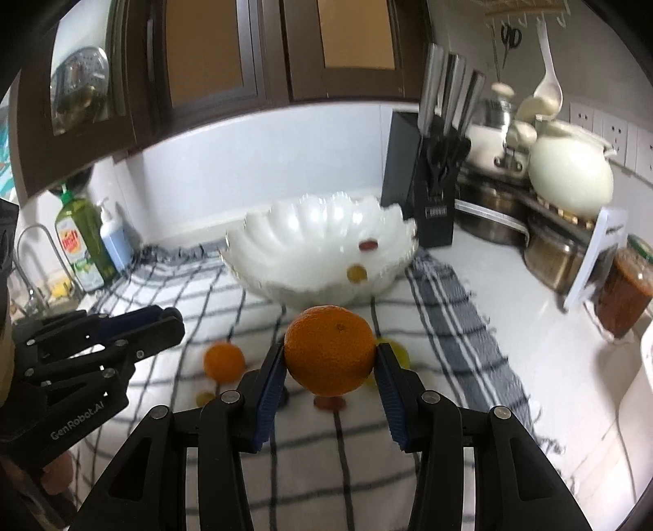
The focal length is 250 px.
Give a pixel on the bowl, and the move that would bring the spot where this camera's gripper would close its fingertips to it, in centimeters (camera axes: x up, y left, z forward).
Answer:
(310,233), offset (12.4, 3.7, 32.7)

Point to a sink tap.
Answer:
(55, 250)

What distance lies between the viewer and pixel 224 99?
45.4cm

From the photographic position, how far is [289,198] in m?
0.506

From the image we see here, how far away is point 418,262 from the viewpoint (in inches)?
14.71

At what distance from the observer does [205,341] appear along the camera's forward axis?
28.5cm

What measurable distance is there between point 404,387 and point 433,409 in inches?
0.64

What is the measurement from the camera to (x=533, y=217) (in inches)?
12.11

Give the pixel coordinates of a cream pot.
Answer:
[571, 175]

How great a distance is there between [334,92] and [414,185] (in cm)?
30.1

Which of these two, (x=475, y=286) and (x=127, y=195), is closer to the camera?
(x=475, y=286)

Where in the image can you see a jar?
[625,290]

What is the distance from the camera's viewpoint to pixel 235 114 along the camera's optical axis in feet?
1.379

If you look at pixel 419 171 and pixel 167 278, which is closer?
pixel 419 171

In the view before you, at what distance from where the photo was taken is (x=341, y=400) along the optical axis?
0.206 meters

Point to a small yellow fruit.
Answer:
(356, 272)

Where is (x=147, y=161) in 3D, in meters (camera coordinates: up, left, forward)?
(0.250, 0.380, 0.378)

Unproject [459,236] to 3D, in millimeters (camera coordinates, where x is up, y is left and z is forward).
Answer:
(87, -254, 443)

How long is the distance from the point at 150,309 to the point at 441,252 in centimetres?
41.8

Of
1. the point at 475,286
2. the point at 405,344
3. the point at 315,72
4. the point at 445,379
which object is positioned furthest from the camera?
the point at 315,72

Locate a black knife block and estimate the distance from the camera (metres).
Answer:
[428,179], 0.345 metres

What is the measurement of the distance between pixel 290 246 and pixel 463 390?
13.82 inches

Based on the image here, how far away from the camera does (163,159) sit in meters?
0.388
